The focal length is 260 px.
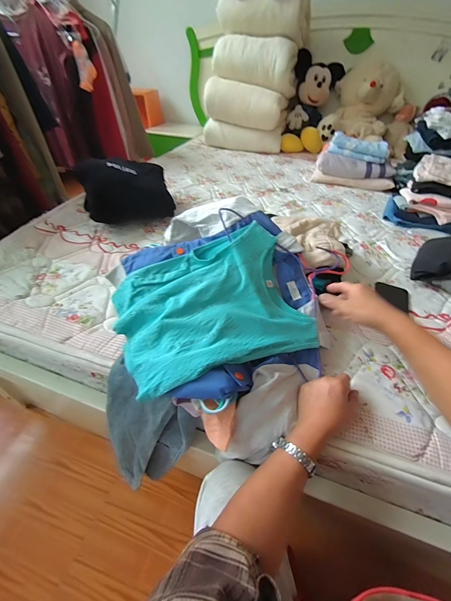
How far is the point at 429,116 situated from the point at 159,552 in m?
1.901

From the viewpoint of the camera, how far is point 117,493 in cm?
64.9

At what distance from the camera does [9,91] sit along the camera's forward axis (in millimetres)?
880

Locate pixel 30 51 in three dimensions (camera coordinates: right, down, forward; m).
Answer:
(-0.765, -0.974, 1.012)

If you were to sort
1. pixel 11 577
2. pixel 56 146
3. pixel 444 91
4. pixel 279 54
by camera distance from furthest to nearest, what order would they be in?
pixel 444 91, pixel 279 54, pixel 56 146, pixel 11 577

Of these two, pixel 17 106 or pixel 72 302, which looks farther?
pixel 17 106

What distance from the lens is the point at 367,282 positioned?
0.707 meters

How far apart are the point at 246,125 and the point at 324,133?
1.572 ft

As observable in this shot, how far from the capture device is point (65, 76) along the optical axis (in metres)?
1.053

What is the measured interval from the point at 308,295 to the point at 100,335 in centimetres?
44.7

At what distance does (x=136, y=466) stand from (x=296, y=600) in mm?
363

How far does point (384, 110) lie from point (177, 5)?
151.9 centimetres

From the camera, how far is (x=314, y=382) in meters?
0.444

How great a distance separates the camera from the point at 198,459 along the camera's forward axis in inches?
25.63

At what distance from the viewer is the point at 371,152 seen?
1.191m

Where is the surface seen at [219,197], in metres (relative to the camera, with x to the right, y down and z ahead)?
(-0.025, -0.427, 1.072)

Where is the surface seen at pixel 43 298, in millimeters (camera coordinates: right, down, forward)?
(-425, -5, 603)

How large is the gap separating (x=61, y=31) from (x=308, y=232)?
1.356 m

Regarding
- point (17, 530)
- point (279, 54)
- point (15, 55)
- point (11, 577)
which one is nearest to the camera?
point (11, 577)

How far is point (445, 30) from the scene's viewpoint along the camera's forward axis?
176.5cm

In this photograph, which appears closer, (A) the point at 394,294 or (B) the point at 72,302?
(B) the point at 72,302

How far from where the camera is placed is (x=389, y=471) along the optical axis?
1.318 ft

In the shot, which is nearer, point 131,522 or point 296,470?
point 296,470
